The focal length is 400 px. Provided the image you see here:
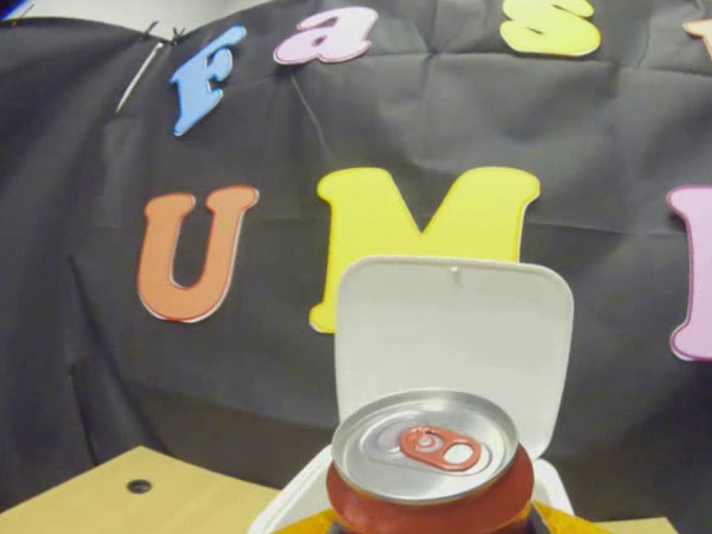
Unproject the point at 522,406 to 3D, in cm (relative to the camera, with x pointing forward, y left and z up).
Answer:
(27.0, -13.0, -12.3)

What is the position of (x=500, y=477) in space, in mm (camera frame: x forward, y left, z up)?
(91, -39, -67)

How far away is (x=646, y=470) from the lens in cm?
39.7

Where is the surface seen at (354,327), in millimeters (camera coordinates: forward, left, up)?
(316, 1, -55)

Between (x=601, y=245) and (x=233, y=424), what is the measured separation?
710 mm

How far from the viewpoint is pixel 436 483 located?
88 millimetres

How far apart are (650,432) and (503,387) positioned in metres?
0.365

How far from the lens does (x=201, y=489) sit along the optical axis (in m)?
0.604

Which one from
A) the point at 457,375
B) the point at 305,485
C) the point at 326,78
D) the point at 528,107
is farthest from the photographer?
the point at 326,78

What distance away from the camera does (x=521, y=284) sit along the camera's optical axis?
0.898 feet

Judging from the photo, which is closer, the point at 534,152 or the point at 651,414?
the point at 651,414

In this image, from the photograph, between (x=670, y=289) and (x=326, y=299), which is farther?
(x=326, y=299)

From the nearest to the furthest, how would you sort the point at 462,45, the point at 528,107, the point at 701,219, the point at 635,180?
the point at 701,219
the point at 635,180
the point at 528,107
the point at 462,45

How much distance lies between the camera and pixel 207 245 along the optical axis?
0.719 metres

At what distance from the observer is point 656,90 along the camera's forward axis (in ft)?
1.525

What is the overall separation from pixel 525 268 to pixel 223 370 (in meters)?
0.581

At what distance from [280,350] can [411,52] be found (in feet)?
2.192

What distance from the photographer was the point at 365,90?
66.1 centimetres

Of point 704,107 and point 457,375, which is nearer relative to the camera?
point 457,375

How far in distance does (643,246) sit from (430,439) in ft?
1.709

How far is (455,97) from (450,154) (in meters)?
0.137

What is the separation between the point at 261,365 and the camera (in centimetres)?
64.9

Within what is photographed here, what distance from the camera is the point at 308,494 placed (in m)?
0.238
